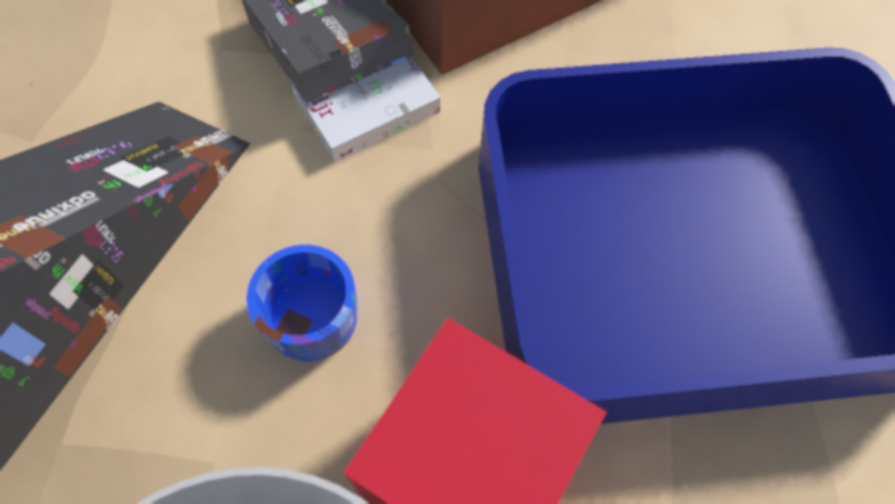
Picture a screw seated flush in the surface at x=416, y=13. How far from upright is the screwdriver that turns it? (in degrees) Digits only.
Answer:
90
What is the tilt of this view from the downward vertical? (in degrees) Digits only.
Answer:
26
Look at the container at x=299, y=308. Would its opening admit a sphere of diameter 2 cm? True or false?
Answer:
True
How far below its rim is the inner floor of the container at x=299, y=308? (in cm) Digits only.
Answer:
2
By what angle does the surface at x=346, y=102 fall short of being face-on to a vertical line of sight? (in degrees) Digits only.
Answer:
0
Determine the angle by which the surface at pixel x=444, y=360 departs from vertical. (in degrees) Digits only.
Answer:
90
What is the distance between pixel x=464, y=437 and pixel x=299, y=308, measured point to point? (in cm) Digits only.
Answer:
10
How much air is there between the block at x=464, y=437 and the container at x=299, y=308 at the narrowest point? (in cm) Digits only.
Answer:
4
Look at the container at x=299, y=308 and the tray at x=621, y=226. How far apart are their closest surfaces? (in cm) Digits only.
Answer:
6
